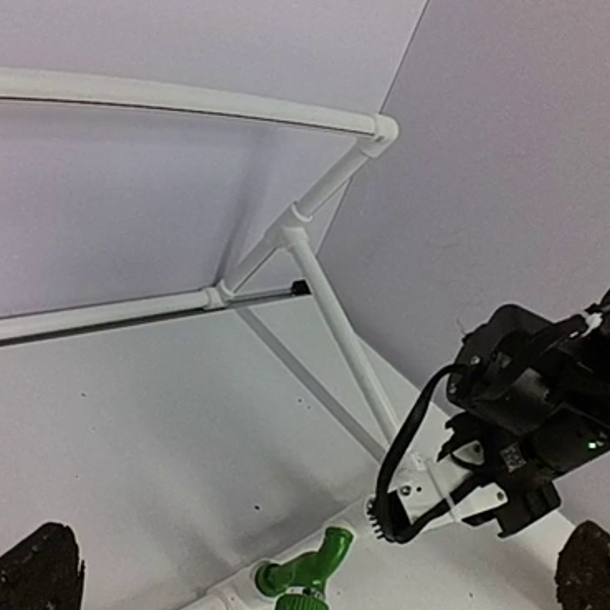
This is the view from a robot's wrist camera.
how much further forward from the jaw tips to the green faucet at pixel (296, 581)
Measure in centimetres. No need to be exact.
17cm

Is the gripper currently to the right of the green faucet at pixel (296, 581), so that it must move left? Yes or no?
yes

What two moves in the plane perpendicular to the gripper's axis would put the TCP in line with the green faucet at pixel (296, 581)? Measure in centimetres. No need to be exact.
left 2cm; down 26cm

